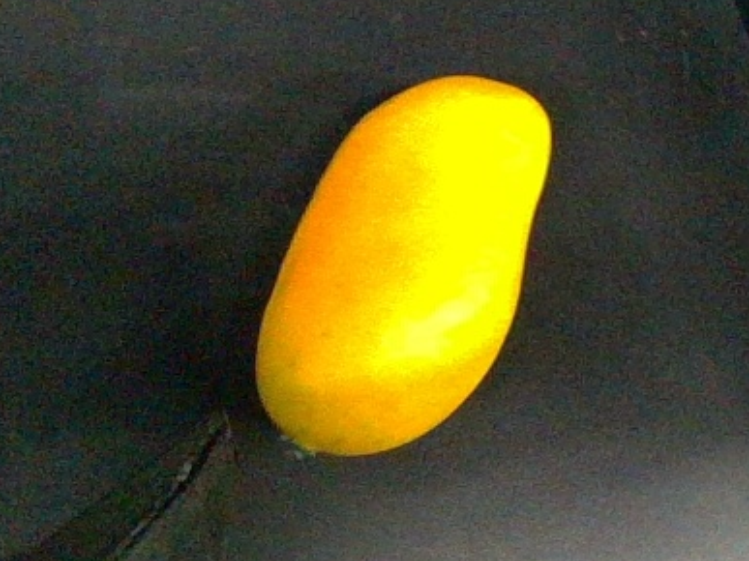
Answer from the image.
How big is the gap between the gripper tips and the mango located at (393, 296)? roughly 8.0 centimeters
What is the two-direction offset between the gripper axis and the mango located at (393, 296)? 2.6 centimeters left and 2.5 centimeters down
